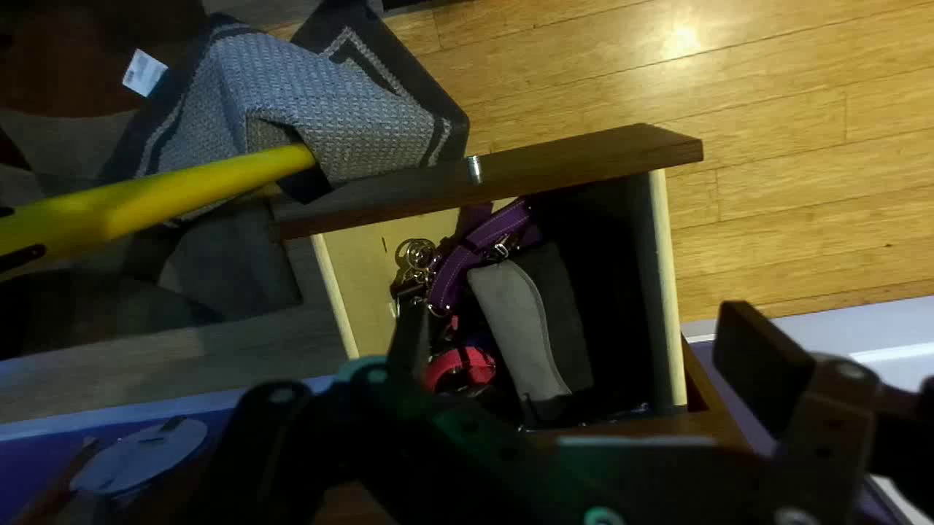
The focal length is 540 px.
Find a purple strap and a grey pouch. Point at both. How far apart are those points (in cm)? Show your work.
Purple strap: at (511, 219), depth ≈ 58.3 cm
Grey pouch: at (520, 286), depth ≈ 55.2 cm
Offset across the image ≈ 7.2 cm
Depth offset = 58.3 − 55.2 = 3.1 cm
Distance = √(offset across the image² + depth offset²) = √(7.2² + 3.1²) = 7.8 cm
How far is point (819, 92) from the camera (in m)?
1.233
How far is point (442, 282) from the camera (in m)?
0.583
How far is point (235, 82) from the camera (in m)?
1.192
